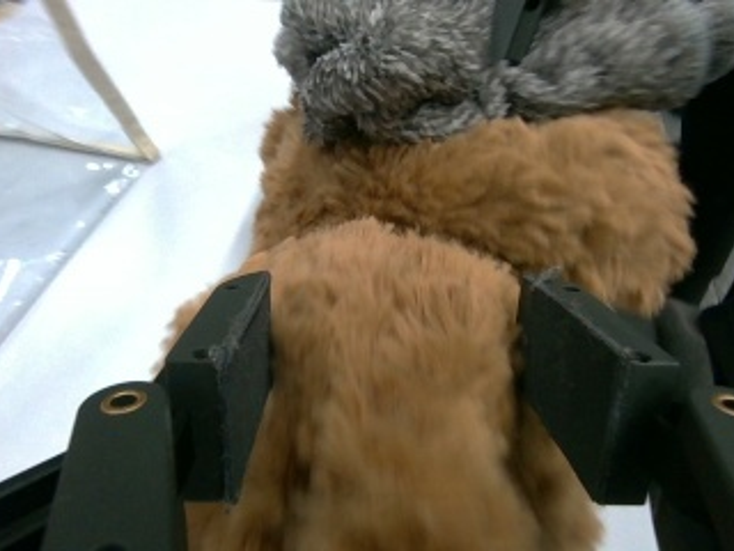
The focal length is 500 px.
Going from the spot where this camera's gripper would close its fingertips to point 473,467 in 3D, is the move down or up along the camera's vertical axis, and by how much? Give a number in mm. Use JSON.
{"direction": "down", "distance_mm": 26}

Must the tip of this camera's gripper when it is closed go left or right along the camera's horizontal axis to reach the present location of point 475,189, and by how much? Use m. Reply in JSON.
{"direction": "right", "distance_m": 0.024}

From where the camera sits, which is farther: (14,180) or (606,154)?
(14,180)

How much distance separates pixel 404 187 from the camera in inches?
5.94

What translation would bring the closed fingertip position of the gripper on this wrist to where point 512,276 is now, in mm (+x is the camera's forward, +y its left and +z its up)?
(17, -31, 6)

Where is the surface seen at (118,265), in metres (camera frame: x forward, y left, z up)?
(0.262, 0.134, 0.006)

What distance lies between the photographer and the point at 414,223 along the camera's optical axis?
0.149m

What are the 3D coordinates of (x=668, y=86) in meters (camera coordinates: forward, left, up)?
(0.150, -0.090, 0.056)

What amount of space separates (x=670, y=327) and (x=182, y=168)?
353 millimetres

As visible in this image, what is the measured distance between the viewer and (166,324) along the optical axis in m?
0.239

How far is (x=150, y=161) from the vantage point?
12.34 inches

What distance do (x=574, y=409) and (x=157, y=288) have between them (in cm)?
22.4

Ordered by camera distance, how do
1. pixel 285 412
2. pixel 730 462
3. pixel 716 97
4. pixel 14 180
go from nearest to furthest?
1. pixel 730 462
2. pixel 285 412
3. pixel 14 180
4. pixel 716 97

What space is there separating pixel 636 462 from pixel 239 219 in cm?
24.6

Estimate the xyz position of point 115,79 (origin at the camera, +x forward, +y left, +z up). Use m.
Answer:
(0.375, 0.195, 0.152)

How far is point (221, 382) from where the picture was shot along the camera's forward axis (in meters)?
0.068

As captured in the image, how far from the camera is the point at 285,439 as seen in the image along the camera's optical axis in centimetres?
9.3

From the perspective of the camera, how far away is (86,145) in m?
0.317

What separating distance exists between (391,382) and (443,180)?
2.55 inches

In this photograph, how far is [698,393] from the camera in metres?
0.066

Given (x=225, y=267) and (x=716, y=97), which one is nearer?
(x=225, y=267)

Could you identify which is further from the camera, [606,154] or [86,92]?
[86,92]

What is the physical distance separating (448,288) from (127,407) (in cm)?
6.6

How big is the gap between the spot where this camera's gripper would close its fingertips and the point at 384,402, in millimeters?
22

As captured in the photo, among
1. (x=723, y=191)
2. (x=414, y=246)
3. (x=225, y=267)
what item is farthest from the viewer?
(x=723, y=191)

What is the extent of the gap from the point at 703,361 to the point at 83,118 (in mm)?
447

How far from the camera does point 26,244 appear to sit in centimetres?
27.0
